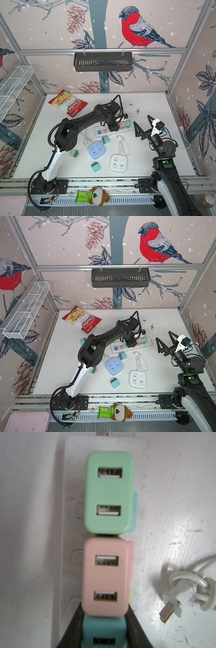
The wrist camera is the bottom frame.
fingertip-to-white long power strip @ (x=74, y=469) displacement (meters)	left 0.024, up 0.090 and forward 0.055
